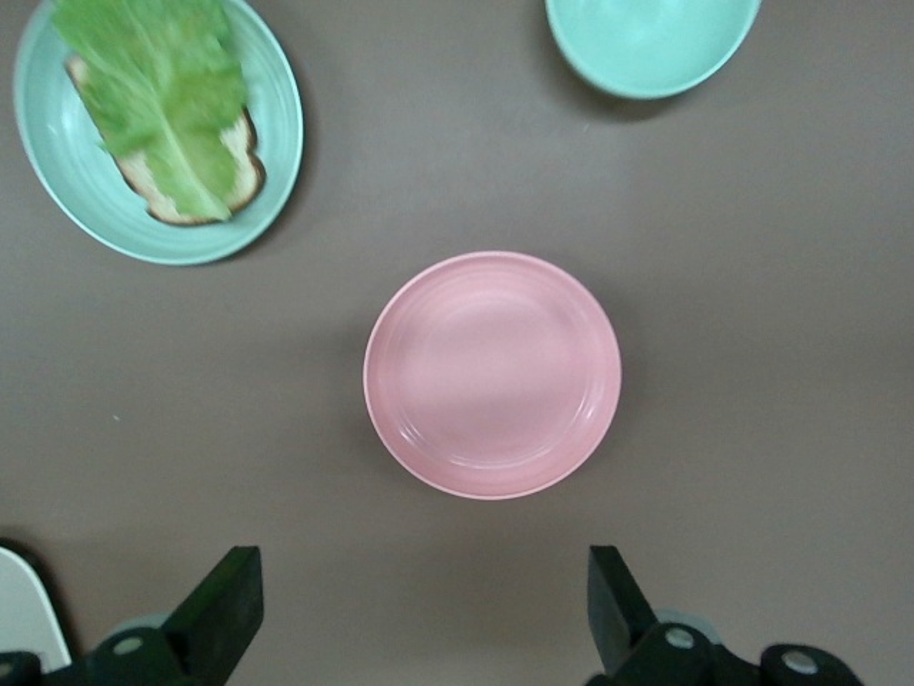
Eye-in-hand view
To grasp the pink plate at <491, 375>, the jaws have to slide right.
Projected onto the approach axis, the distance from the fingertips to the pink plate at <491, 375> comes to 28.5 cm.
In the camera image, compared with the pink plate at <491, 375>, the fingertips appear lower.
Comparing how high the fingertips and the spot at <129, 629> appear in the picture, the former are higher.
